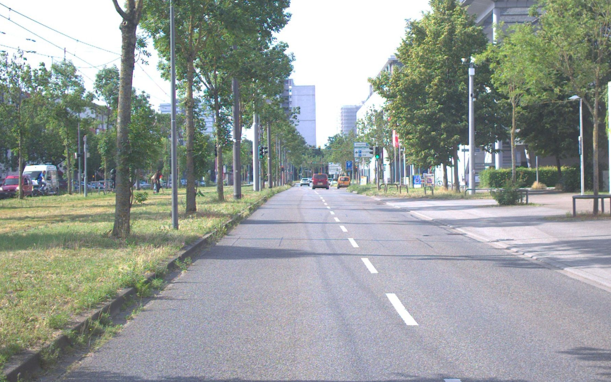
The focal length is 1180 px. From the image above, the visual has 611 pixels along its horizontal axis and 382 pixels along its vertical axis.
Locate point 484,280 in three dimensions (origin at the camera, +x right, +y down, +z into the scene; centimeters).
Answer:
(254, 126, 1679)

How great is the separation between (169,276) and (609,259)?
8214 mm

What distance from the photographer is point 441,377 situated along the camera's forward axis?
28.6 feet

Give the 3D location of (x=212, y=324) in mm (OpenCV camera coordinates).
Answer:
(-909, 1302, 11556)

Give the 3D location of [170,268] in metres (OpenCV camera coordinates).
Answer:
(-1.80, 1.03, 15.80)

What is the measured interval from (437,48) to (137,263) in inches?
1942

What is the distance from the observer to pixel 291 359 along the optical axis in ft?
31.4

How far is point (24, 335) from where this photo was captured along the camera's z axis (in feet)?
30.1

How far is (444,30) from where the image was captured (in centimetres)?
6350

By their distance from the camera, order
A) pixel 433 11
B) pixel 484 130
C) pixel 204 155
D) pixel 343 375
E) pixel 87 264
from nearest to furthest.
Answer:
pixel 343 375 < pixel 87 264 < pixel 204 155 < pixel 484 130 < pixel 433 11

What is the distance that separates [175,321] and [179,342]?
1.56 meters

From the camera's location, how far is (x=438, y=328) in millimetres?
11467

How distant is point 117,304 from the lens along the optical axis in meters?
12.0

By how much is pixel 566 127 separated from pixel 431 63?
831cm

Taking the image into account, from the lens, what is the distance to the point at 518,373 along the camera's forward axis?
8.95 m

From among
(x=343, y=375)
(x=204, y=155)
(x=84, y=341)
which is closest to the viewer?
(x=343, y=375)

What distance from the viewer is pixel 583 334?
1113 cm

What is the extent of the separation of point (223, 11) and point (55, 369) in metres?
24.2

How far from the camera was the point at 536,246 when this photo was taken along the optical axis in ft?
78.4

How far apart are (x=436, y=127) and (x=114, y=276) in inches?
1991

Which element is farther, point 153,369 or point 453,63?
point 453,63

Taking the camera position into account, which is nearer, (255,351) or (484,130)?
(255,351)

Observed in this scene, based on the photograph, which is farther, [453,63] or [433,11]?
[433,11]
